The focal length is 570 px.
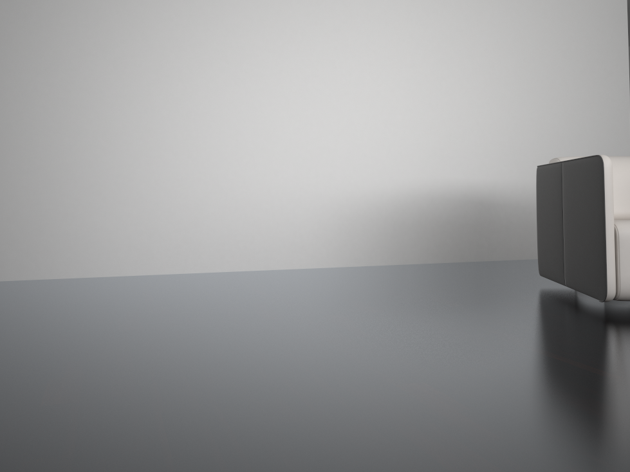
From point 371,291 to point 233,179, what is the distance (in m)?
1.27

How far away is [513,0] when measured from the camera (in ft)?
14.3

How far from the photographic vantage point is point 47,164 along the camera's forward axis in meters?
3.28

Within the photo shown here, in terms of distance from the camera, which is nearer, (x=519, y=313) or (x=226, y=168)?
(x=519, y=313)

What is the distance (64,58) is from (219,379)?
8.40 ft

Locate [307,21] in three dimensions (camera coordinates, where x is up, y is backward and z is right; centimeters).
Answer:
(148, -376, -5)

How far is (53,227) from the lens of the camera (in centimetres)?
332

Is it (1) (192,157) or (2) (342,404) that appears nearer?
(2) (342,404)

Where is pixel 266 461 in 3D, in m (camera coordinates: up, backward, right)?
(-0.40, -1.07, -0.09)

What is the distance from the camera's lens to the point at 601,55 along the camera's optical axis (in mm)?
4685

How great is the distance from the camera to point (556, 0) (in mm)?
4492

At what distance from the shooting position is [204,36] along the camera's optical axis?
3.53 metres

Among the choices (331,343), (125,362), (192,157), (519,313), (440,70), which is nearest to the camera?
(125,362)

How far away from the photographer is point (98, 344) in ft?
6.13

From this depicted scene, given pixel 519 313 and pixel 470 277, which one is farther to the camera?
pixel 470 277

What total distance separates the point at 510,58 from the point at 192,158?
2.63 metres

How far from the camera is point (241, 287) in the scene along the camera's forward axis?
3.07m

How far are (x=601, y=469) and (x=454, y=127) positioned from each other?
345 cm

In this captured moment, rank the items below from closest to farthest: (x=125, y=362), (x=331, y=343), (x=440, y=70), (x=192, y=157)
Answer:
1. (x=125, y=362)
2. (x=331, y=343)
3. (x=192, y=157)
4. (x=440, y=70)

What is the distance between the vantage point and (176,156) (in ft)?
11.6

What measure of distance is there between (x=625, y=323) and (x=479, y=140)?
2.34 m

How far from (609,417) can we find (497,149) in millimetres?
3358

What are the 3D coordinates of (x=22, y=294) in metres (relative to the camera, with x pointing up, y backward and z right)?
(-0.28, -2.80, -1.41)
